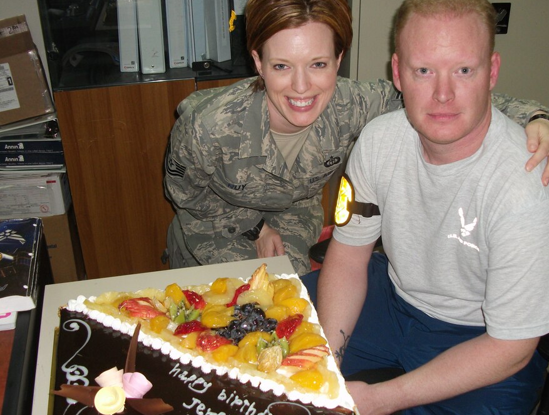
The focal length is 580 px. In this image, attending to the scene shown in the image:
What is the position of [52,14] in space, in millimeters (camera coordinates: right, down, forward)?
(-896, -780, 2390)

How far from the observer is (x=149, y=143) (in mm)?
2449

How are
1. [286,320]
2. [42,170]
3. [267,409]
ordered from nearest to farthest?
[267,409] < [286,320] < [42,170]

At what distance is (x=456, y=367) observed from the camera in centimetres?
121

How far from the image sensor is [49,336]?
4.06 feet

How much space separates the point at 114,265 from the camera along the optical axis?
2659 mm

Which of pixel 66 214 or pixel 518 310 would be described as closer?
pixel 518 310

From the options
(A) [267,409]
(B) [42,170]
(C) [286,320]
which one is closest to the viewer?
(A) [267,409]

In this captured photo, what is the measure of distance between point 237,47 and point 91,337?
1.67 m

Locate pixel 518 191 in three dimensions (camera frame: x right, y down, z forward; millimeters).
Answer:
(488, -31, 1150)

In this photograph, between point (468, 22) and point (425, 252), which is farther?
point (425, 252)

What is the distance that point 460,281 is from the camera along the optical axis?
52.7 inches

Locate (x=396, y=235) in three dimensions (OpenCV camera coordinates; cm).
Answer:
(30, 7, 141)

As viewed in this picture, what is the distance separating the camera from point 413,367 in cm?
139

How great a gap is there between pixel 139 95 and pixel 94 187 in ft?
1.45

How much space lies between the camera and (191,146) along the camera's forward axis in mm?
1790

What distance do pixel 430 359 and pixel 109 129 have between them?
5.28 ft

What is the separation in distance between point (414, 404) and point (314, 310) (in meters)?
0.30

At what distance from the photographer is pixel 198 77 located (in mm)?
2379

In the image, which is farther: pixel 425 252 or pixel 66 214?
pixel 66 214

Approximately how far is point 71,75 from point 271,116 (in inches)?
42.0

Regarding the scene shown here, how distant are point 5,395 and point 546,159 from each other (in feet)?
3.76

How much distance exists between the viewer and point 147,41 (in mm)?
2382
